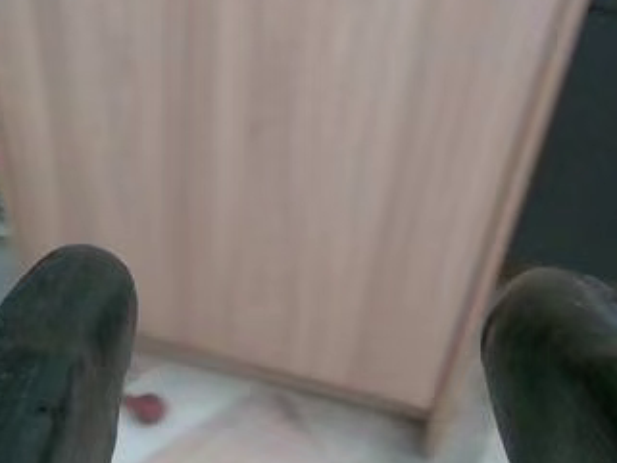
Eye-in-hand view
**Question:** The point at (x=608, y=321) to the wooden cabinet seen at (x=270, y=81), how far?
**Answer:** around 26 in

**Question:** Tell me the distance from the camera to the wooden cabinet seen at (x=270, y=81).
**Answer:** around 29 in

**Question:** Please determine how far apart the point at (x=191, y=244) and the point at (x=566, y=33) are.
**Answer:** around 17 in

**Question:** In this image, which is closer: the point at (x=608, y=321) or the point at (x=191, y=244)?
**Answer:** the point at (x=608, y=321)

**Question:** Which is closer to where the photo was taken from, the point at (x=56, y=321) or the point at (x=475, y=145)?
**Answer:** the point at (x=56, y=321)

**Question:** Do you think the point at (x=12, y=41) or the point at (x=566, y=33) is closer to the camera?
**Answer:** the point at (x=566, y=33)

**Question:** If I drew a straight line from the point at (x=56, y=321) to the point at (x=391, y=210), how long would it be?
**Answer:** around 28 in

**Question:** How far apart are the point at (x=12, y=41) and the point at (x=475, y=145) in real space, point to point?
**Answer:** around 18 in

